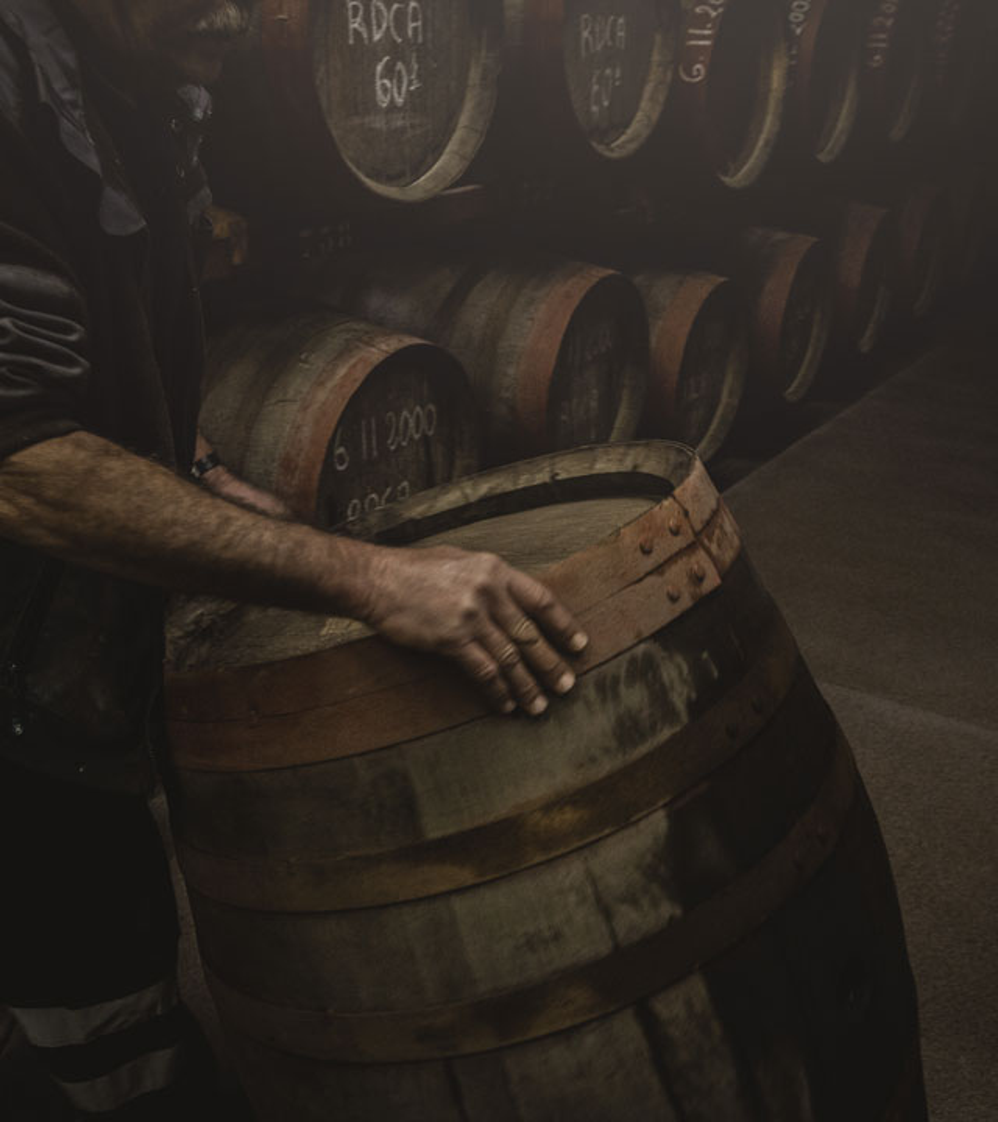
- depth from camera for the barrel in background located at <518, 342>
- about 11.7 feet
